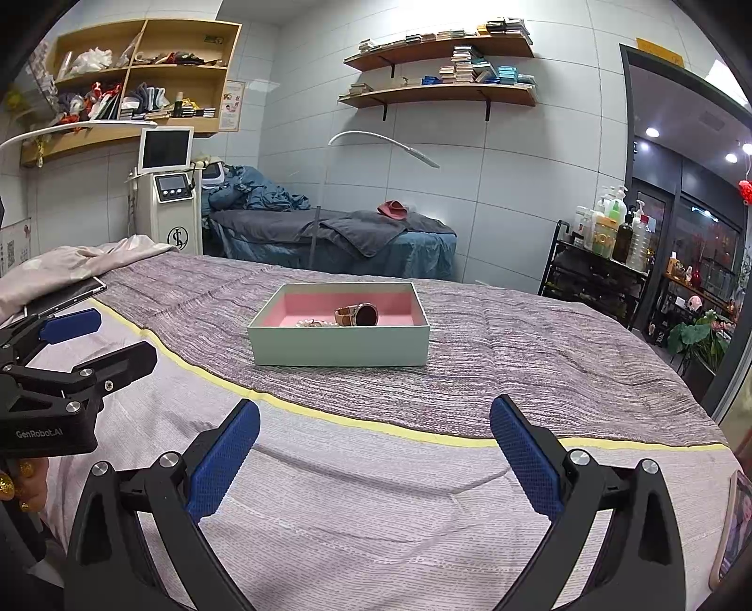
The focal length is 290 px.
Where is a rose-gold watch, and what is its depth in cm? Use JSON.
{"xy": [364, 315], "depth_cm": 38.1}
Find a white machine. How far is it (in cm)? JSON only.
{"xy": [168, 189], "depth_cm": 113.7}
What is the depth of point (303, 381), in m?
0.290
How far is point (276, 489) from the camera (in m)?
0.162
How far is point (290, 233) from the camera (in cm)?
120.1
